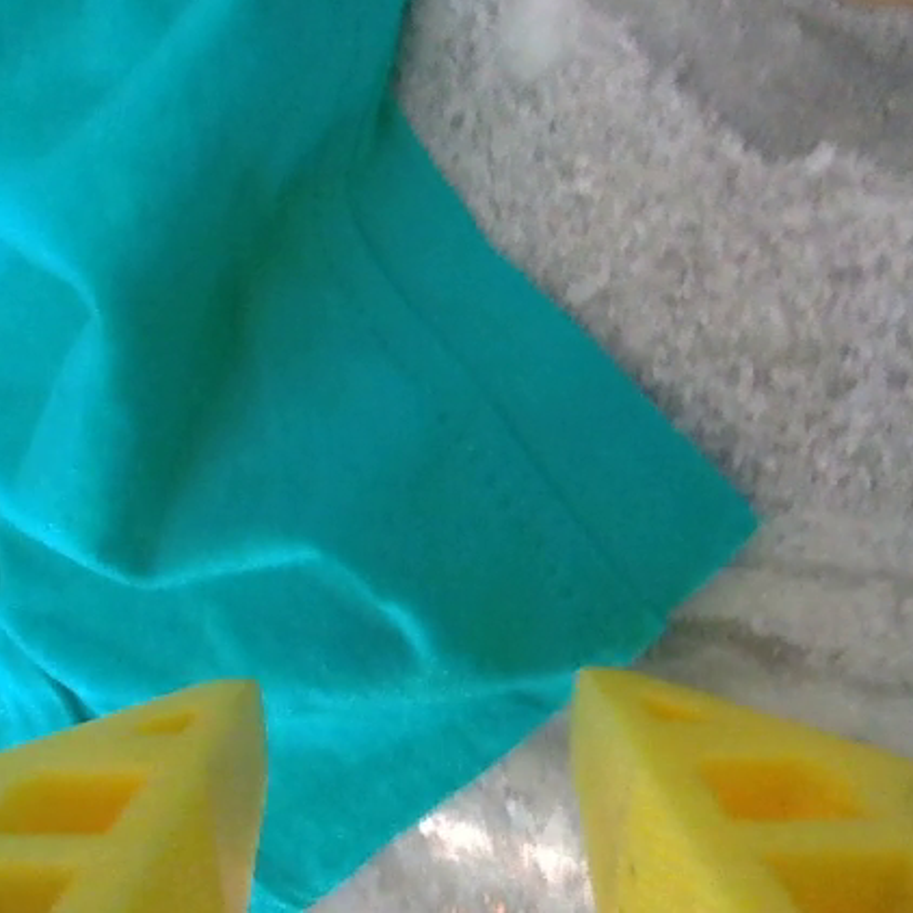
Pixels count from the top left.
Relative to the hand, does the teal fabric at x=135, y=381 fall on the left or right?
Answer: Left, no doubt.
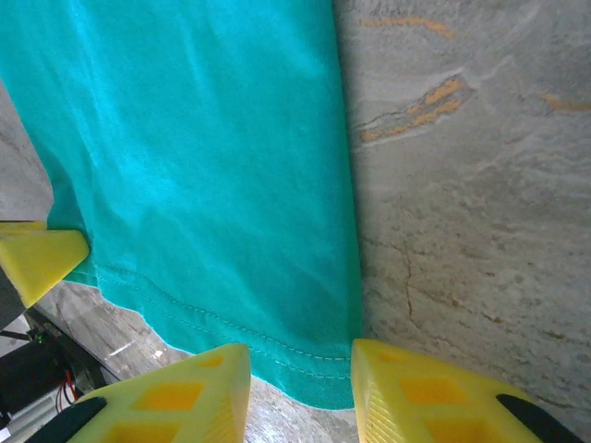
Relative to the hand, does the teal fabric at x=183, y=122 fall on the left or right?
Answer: Left, no doubt.
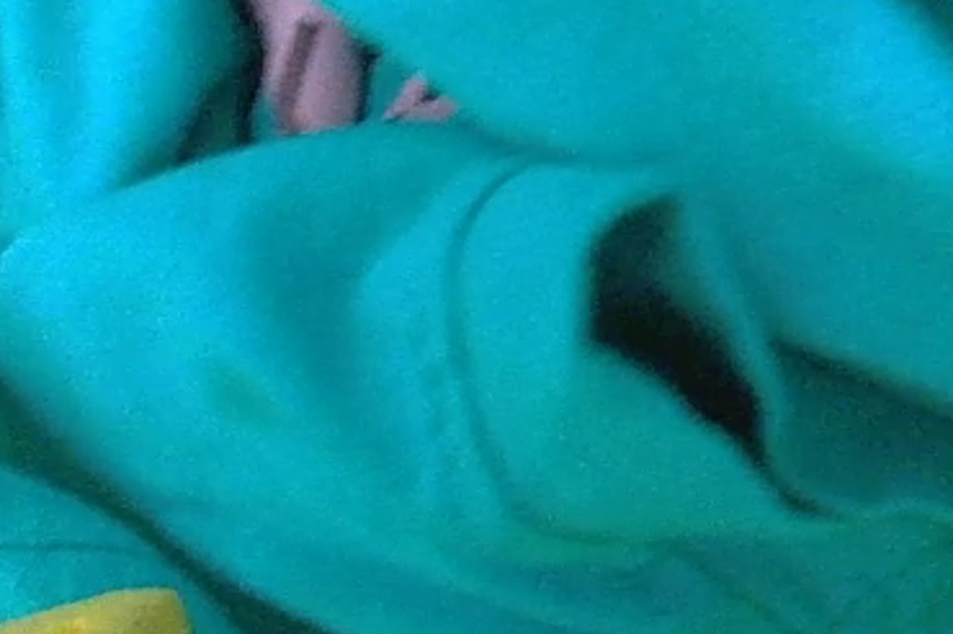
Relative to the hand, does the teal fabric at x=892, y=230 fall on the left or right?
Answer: Right, no doubt.
